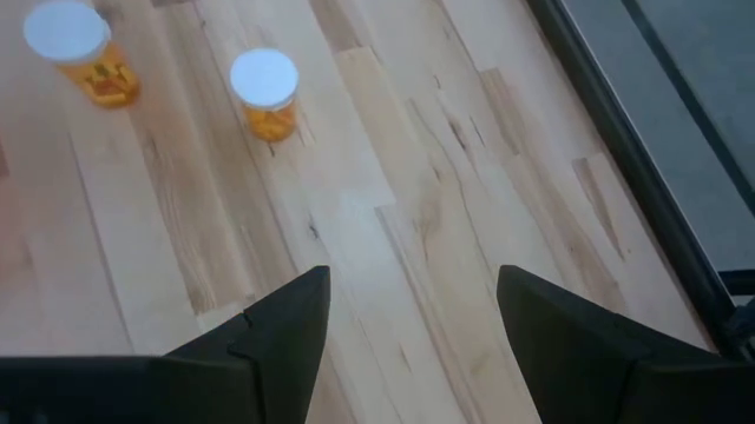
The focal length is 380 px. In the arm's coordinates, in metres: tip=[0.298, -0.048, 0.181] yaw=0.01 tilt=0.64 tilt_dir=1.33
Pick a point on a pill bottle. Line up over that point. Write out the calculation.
Pill bottle: at (66, 31)
Spot straight below the gripper: (345, 300)
Gap right in the picture ≈ -0.188 m
Gap up in the picture ≈ 0.163 m
Picture right, in the arm's axes = (cos(yaw), sin(yaw)) = (cos(0.01), sin(0.01)) = (1.000, 0.010)
Picture up, in the arm's axes = (-sin(yaw), cos(yaw)) = (-0.010, 1.000)
Move = gap right × picture right + gap up × picture up = -0.188 × (1.000, 0.010) + 0.163 × (-0.010, 1.000) = (-0.190, 0.161) m
Goal = tip + move = (0.298, -0.048) + (-0.190, 0.161) = (0.108, 0.113) m
Distance to move = √((-0.190)² + 0.161²) = 0.249 m
Lined up already (within 0.02 m)? 0.249 ≥ 0.02, so no
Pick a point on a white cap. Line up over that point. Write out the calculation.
White cap: at (263, 70)
Spot straight below the gripper: (345, 300)
Gap right in the picture ≈ -0.066 m
Gap up in the picture ≈ 0.151 m
Picture right, in the arm's axes = (cos(yaw), sin(yaw)) = (cos(0.01), sin(0.01)) = (1.000, 0.010)
Picture up, in the arm's axes = (-sin(yaw), cos(yaw)) = (-0.010, 1.000)
Move = gap right × picture right + gap up × picture up = -0.066 × (1.000, 0.010) + 0.151 × (-0.010, 1.000) = (-0.068, 0.150) m
Goal = tip + move = (0.298, -0.048) + (-0.068, 0.150) = (0.230, 0.102) m
Distance to move = √((-0.068)² + 0.150²) = 0.165 m
Lined up already (within 0.02 m)? 0.165 ≥ 0.02, so no
